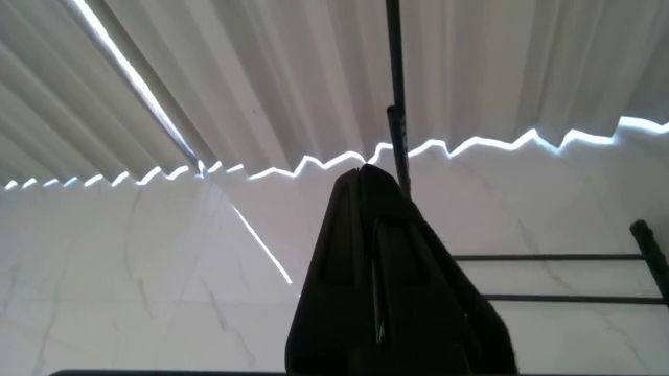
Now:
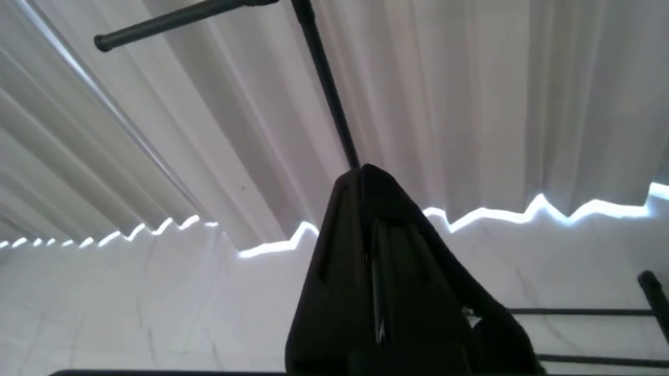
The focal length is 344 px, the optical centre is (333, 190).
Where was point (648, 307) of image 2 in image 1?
[638, 252]
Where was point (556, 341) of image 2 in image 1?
[554, 283]
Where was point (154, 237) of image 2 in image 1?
[139, 186]
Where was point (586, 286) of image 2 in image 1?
[583, 235]
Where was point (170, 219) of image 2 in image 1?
[158, 169]
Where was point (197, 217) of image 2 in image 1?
[185, 167]
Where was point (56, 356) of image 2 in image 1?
[38, 307]
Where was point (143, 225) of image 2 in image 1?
[127, 173]
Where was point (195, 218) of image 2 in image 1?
[184, 168]
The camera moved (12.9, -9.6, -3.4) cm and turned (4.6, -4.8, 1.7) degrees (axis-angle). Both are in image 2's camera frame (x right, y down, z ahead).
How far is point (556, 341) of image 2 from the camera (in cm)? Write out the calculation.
In image 1: (554, 283)
Lens distortion: small
With the camera's turn undone = (554, 283) rotated by (-4.6, 4.8, -1.7) degrees = (607, 313)
Disparity in x = 607 - 556 = 51 px
Pixels from centre = 607 - 333 = 274 px
Depth = (focal length * move right - pixels from centre * move ahead) / disparity = (344 * 12.9 - 274 * (-3.4)) / 51 = (4437.6 - (-931.6)) / 51 = 5369.2 / 51 = 105.3 cm
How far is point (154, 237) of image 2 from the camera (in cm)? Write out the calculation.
In image 1: (139, 186)
Lens distortion: small
With the camera's turn undone = (139, 186) rotated by (-4.6, 4.8, -1.7) degrees = (175, 218)
Disparity in x = 175 - 154 = 21 px
Pixels from centre = 175 - 333 = -158 px
Depth = (focal length * move right - pixels from centre * move ahead) / disparity = (344 * 12.9 - (-158) * (-3.4)) / 21 = (4437.6 - 537.2) / 21 = 3900.4 / 21 = 185.7 cm
